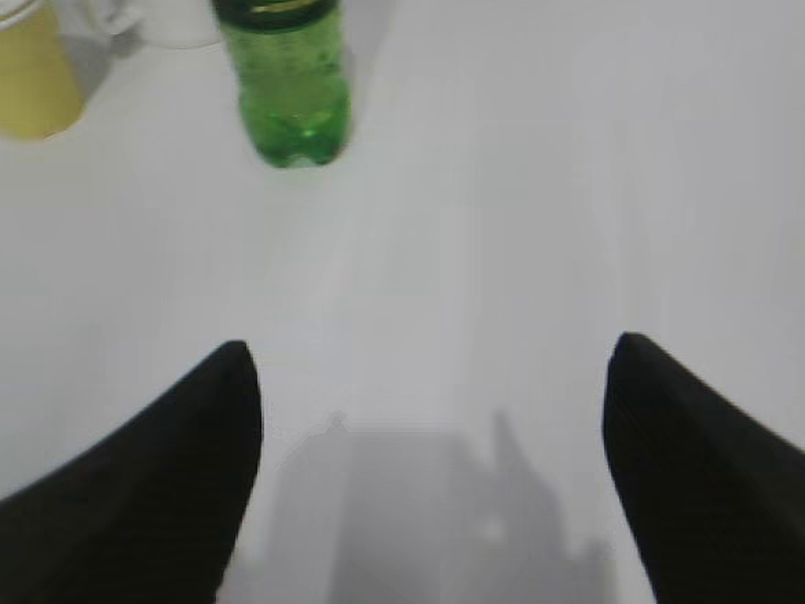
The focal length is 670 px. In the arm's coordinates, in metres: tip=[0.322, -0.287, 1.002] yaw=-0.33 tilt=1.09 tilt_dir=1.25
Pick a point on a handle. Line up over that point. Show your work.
Handle: pixel (114, 13)
Spot straight below the gripper: (435, 591)
Offset right in the picture ≈ -0.178 m
Offset up in the picture ≈ 0.292 m
Picture right, in the arm's axes = (cos(yaw), sin(yaw)) = (cos(-0.33), sin(-0.33)) = (0.946, -0.324)
Picture up, in the arm's axes = (-sin(yaw), cos(yaw)) = (0.324, 0.946)
Move = offset right × picture right + offset up × picture up = -0.178 × (0.946, -0.324) + 0.292 × (0.324, 0.946) = (-0.074, 0.334) m
Target = tip + move = (0.322, -0.287) + (-0.074, 0.334) = (0.248, 0.047) m
Length of the move = √((-0.074)² + 0.334²) = 0.342 m
Lined up before the move (within 0.02 m)? 0.342 ≥ 0.02, so no
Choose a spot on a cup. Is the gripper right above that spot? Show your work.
Cup: pixel (41, 98)
Spot straight below the gripper: (435, 591)
Offset right in the picture ≈ -0.206 m
Offset up in the picture ≈ 0.234 m
Picture right, in the arm's axes = (cos(yaw), sin(yaw)) = (cos(-0.33), sin(-0.33)) = (0.946, -0.324)
Picture up, in the arm's axes = (-sin(yaw), cos(yaw)) = (0.324, 0.946)
Move = offset right × picture right + offset up × picture up = -0.206 × (0.946, -0.324) + 0.234 × (0.324, 0.946) = (-0.119, 0.288) m
Target = tip + move = (0.322, -0.287) + (-0.119, 0.288) = (0.203, 0.001) m
Length of the move = √((-0.119)² + 0.288²) = 0.312 m
Lined up (within 0.02 m)? 0.312 ≥ 0.02, so no
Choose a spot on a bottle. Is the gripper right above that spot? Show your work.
Bottle: pixel (307, 112)
Spot straight below the gripper: (435, 591)
Offset right in the picture ≈ -0.062 m
Offset up in the picture ≈ 0.209 m
Picture right, in the arm's axes = (cos(yaw), sin(yaw)) = (cos(-0.33), sin(-0.33)) = (0.946, -0.324)
Picture up, in the arm's axes = (-sin(yaw), cos(yaw)) = (0.324, 0.946)
Move = offset right × picture right + offset up × picture up = -0.062 × (0.946, -0.324) + 0.209 × (0.324, 0.946) = (0.009, 0.218) m
Target = tip + move = (0.322, -0.287) + (0.009, 0.218) = (0.331, -0.069) m
Length of the move = √(0.009² + 0.218²) = 0.218 m
Lined up (within 0.02 m)? 0.218 ≥ 0.02, so no
